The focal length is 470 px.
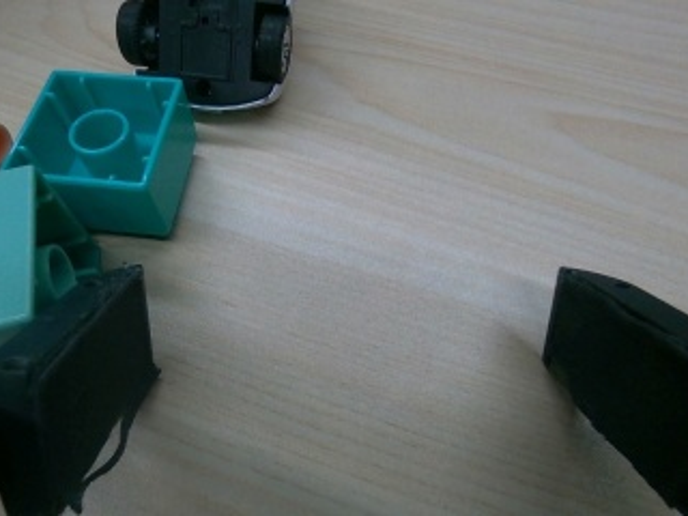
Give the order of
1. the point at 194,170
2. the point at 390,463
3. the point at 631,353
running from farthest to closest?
the point at 194,170, the point at 390,463, the point at 631,353

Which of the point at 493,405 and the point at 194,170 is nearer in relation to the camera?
the point at 493,405

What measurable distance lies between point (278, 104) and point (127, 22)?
0.145 feet

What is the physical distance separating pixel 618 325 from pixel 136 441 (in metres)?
0.088

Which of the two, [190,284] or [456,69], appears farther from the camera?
[456,69]

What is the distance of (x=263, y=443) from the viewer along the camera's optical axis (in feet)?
0.301

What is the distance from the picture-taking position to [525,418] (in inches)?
3.86

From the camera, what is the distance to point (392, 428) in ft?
0.312

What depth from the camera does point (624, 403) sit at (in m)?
0.074

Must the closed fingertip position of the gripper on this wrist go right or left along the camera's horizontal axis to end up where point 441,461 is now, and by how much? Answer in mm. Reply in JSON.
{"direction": "right", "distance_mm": 19}

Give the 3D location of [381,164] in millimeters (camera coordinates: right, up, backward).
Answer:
(10, 25, -127)

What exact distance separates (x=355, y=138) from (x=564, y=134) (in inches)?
2.31

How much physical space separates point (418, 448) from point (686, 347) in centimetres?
5.0

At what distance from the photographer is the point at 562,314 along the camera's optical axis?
3.45 inches

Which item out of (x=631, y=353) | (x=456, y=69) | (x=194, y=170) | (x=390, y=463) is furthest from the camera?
(x=456, y=69)

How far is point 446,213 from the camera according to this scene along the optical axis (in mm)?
121

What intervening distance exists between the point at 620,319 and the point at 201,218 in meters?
0.091

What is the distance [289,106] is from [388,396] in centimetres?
8.6

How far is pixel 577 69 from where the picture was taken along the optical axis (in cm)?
15.0

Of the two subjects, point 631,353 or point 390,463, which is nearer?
point 631,353

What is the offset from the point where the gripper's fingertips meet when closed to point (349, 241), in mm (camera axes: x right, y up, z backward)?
(1, 10, -2)

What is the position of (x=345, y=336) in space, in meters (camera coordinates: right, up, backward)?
(0.000, -0.017, -0.104)

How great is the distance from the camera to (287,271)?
0.110 metres

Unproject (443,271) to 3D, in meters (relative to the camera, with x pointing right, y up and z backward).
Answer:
(0.023, -0.003, -0.113)

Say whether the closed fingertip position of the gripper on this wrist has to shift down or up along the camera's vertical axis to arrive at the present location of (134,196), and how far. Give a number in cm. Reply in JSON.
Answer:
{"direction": "up", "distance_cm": 1.9}

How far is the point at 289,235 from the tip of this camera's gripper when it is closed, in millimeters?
18

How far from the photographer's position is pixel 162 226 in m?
0.105
